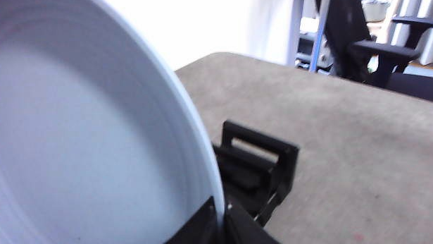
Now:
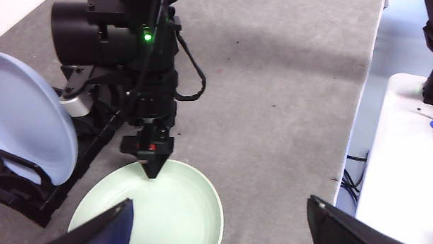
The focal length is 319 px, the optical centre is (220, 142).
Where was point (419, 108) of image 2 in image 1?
out of view
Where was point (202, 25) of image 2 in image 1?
[321, 162]
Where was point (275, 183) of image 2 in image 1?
out of view
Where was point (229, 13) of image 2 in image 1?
[356, 152]
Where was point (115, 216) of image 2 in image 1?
on the gripper
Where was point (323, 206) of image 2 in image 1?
on the gripper
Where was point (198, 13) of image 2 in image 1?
[313, 145]
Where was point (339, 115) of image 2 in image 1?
out of view
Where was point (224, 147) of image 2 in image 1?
out of view
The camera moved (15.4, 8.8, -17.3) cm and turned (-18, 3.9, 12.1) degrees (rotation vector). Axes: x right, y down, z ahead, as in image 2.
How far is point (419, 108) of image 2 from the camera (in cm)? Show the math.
Match in image 1: out of view, so can't triangulate
Depth ≈ 50.3 cm
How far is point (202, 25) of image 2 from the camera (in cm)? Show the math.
Match in image 1: (321, 162)
Lens distortion: small
Without the rotation = (321, 162) rotated by (18, -3.9, -12.1) degrees = (292, 41)
Disparity in x = 292 − 202 = 90 px
Pixels from centre = 292 − 220 = 72 px
Depth = (focal length × move right − pixels from centre × move ahead) ÷ disparity = (319 × 15.4 − 72 × (-17.3)) ÷ 90 = (4912.6 − (-1245.6)) ÷ 90 = 6158.2 ÷ 90 = 68.4 cm
